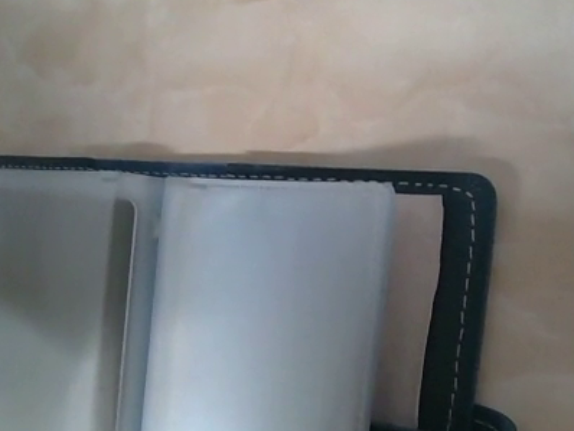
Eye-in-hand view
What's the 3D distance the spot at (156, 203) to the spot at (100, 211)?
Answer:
1.5 cm
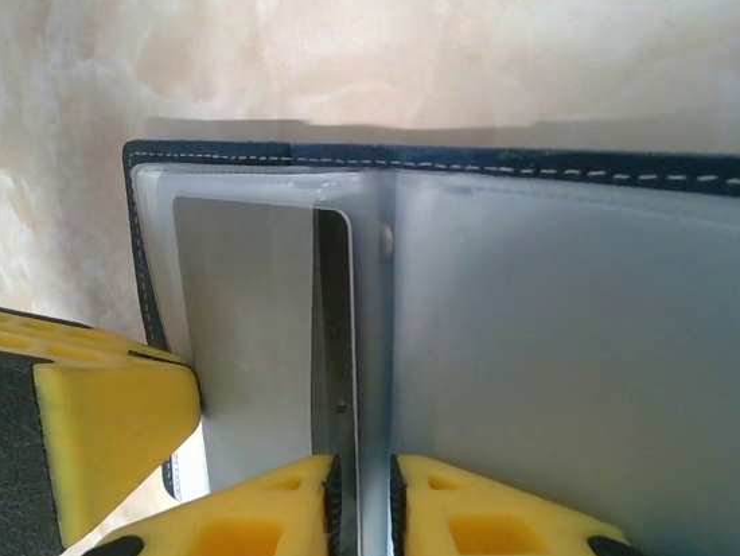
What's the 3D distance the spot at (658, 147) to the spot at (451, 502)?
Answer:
5.4 cm
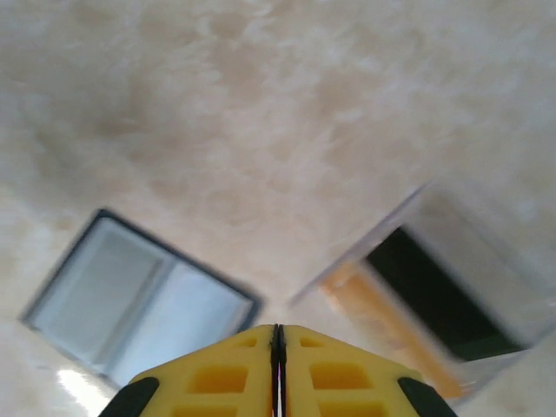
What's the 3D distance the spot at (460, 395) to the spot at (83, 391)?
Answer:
25.0 cm
